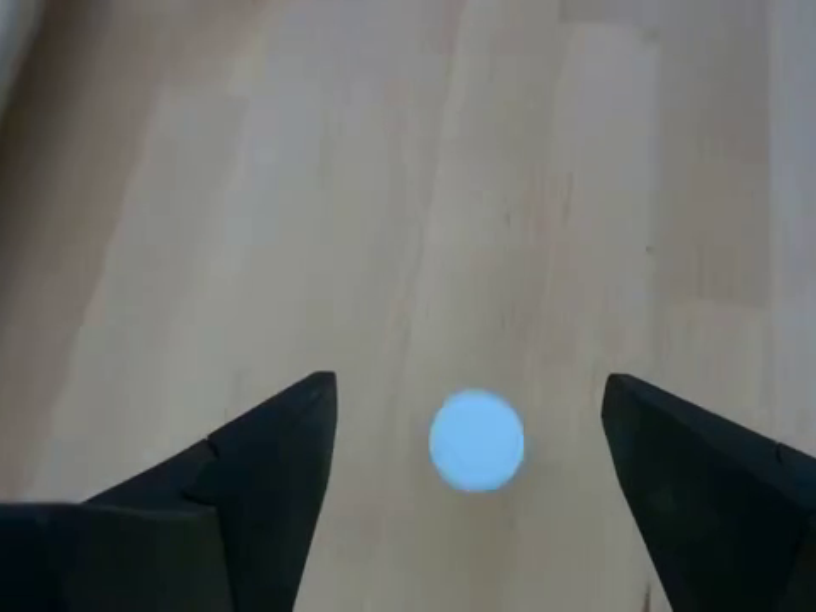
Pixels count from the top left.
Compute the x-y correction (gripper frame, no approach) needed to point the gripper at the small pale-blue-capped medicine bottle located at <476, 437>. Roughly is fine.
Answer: 1 centimeter to the right, 3 centimeters down
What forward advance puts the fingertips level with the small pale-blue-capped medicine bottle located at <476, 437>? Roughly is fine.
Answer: 4 centimeters
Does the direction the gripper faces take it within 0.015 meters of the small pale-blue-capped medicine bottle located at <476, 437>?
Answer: nope
